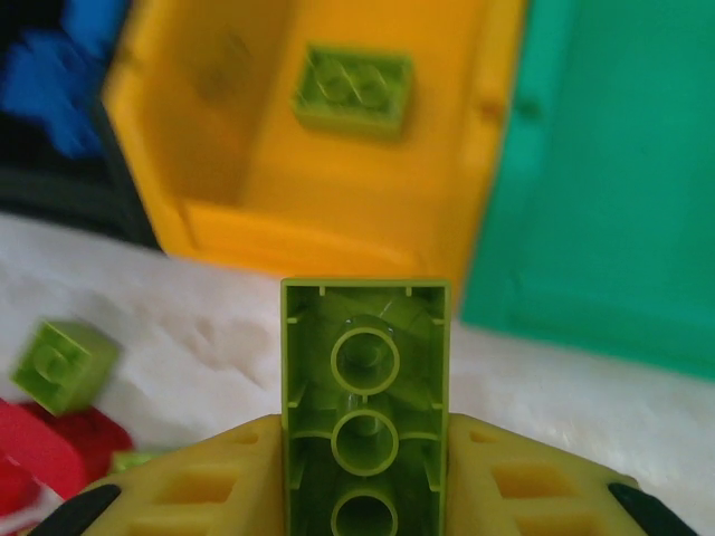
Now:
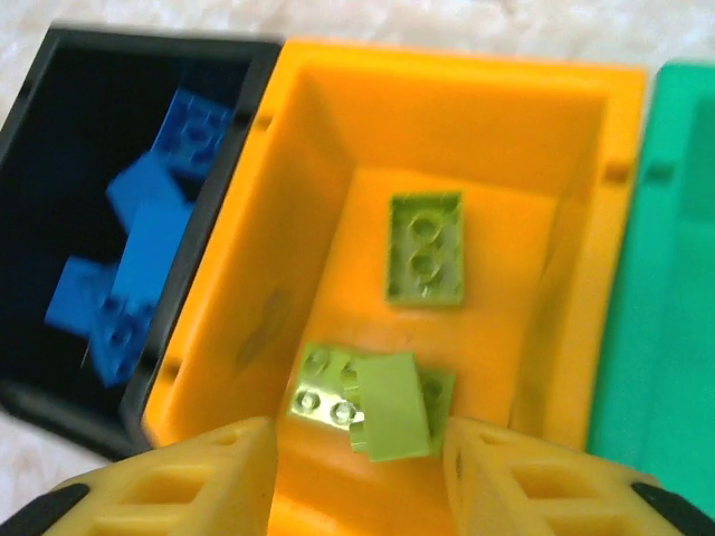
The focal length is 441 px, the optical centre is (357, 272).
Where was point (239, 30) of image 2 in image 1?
out of view
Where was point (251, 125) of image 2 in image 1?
out of view
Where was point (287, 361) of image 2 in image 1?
[250, 131]
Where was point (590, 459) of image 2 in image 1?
on the gripper
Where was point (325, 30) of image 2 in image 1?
out of view
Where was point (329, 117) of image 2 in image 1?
out of view
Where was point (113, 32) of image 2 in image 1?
out of view
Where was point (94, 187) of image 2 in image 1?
out of view
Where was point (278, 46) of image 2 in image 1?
out of view
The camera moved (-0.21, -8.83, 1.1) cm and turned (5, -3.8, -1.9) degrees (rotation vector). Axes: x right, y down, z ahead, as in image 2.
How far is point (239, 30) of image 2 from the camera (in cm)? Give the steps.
Match in image 1: out of view, so can't triangulate
Depth ~ 27.4 cm
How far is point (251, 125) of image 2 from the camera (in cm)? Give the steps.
Match in image 1: out of view, so can't triangulate
Depth ~ 15.4 cm
